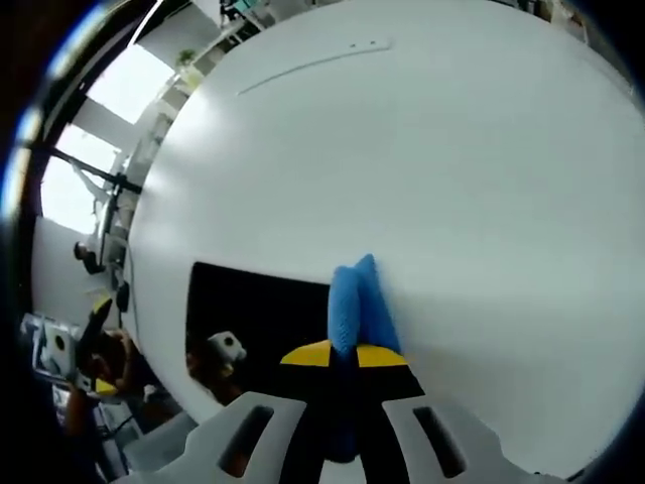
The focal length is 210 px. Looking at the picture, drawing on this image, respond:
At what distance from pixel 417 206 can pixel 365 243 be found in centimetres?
4.8

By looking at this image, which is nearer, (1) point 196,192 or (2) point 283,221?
(2) point 283,221

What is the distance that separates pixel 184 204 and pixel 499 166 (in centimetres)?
40.6

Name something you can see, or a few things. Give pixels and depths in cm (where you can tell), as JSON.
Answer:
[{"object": "blue cleaning cloth", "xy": [355, 300], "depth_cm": 11.4}, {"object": "dark mirror", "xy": [257, 308]}]

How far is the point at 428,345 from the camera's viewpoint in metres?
0.122

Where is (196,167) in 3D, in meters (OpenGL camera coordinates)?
(-0.237, 0.136, -0.296)

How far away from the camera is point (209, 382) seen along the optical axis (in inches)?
7.15

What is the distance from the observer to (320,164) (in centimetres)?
18.7

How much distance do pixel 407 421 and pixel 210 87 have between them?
2.642ft

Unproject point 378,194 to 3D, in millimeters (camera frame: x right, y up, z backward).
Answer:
(36, 41, -159)

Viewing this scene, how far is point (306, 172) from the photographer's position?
19.1 centimetres

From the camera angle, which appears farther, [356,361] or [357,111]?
[357,111]

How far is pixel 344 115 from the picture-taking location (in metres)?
0.193

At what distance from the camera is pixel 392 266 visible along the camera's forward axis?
0.472ft

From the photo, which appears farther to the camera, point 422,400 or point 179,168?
point 179,168

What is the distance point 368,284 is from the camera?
0.122m

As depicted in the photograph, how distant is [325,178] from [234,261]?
122 mm

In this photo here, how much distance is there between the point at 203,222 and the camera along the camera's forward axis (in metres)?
0.244
